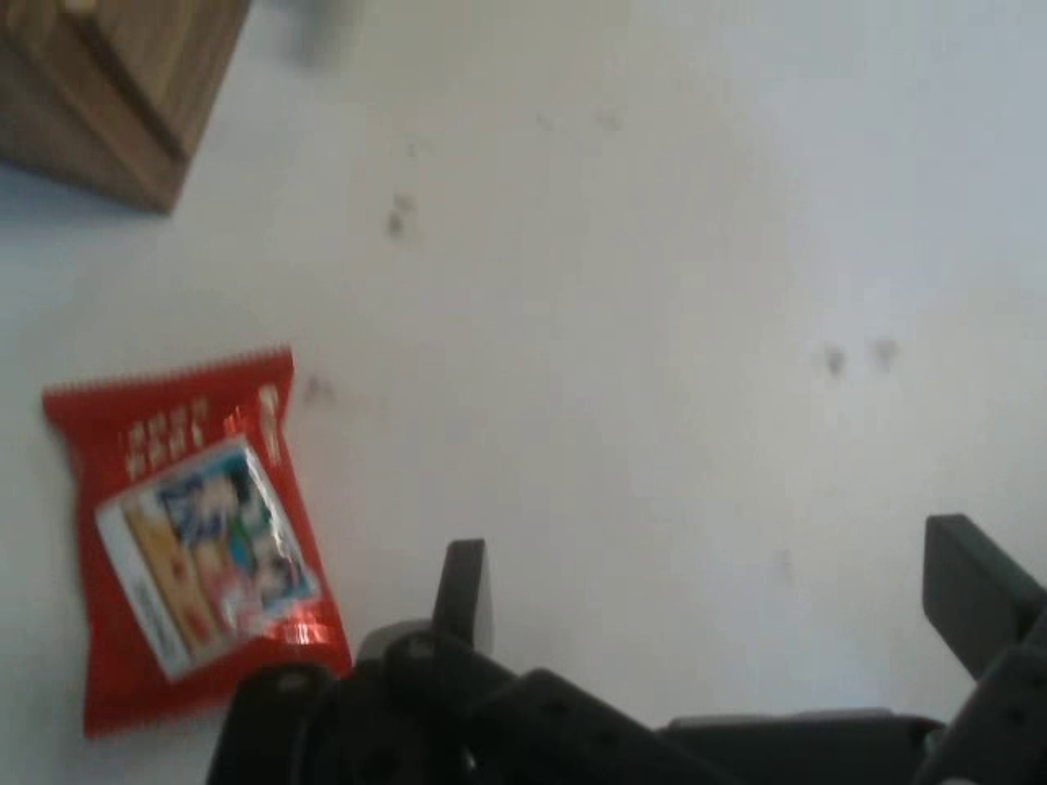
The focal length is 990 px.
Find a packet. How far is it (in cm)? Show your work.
Pixel: (188, 540)
Endpoints: (162, 376), (219, 703)
Size in the image = √((219 − 162)² + (703 − 376)²) = 332 px
Actual size ≈ 11.5 cm
Depth = focal length × actual size ÷ size in the image = 990 × 11.5 ÷ 332 = 34.3 cm
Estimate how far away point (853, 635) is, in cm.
37.2
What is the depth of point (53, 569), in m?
0.353
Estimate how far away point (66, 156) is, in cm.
33.9
